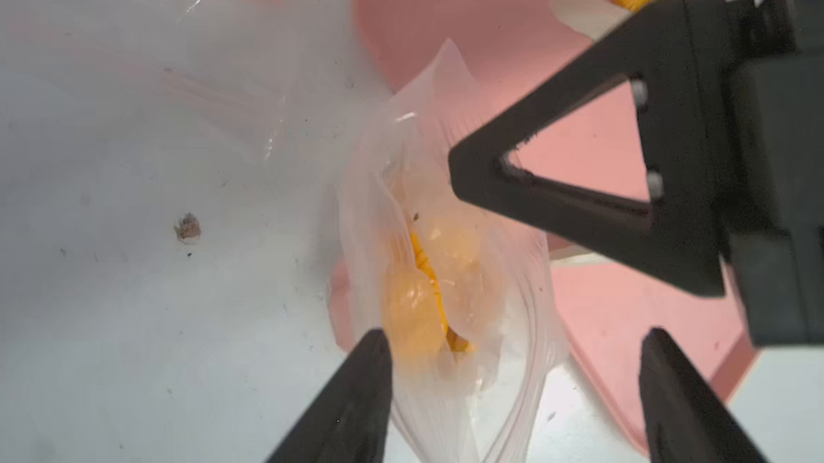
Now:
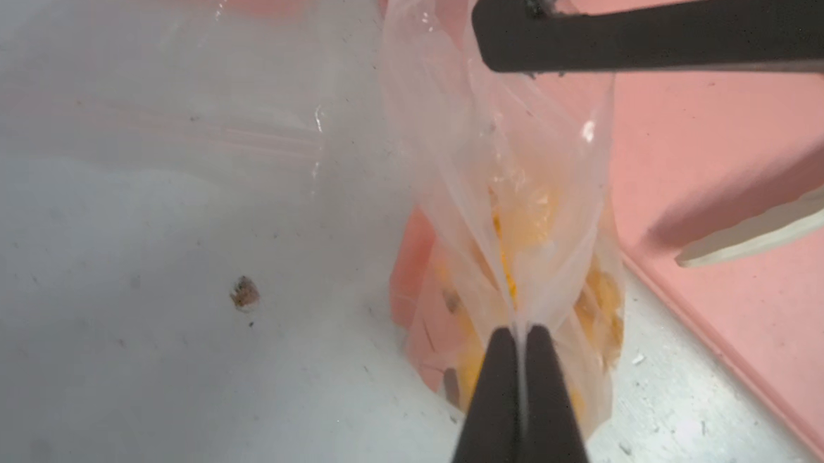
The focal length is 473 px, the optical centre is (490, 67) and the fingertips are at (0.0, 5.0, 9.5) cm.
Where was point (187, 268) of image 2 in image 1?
[136, 196]
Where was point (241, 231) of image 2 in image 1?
[192, 172]
